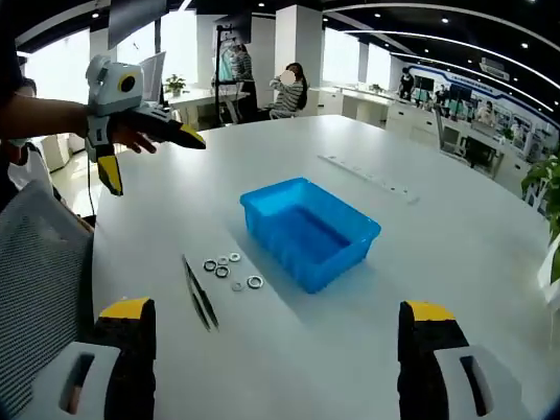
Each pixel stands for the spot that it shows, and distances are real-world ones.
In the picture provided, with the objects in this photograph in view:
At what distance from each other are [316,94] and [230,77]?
88.62 inches

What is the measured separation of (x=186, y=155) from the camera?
589mm

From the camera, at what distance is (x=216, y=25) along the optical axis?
1.471 metres

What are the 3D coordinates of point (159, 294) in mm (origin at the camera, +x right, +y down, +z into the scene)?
(-145, 103, 225)

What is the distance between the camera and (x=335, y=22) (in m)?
3.703

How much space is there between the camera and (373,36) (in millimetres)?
4165

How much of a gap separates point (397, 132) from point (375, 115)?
2.912 ft

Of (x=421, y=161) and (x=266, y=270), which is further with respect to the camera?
(x=421, y=161)

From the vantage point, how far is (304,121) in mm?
969

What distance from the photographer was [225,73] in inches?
66.30

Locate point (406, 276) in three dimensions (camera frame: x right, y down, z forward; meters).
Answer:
(0.175, 0.093, 0.260)

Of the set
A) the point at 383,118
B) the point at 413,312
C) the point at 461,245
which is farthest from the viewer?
the point at 383,118

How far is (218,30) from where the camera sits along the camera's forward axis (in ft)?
4.701

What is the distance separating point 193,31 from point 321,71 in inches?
107.89

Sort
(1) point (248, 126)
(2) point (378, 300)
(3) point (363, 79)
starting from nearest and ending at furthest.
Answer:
(2) point (378, 300) → (1) point (248, 126) → (3) point (363, 79)

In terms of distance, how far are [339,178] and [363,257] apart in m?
0.253

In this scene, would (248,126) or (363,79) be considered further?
(363,79)

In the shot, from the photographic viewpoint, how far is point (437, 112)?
4.773 ft

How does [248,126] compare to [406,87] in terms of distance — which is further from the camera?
[406,87]

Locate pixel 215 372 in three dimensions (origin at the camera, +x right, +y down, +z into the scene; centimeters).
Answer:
(-5.9, 15.2, 15.9)

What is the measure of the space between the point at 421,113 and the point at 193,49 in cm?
382.3

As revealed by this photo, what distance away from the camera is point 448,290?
9.00 inches

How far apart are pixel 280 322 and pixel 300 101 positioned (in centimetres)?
222.5
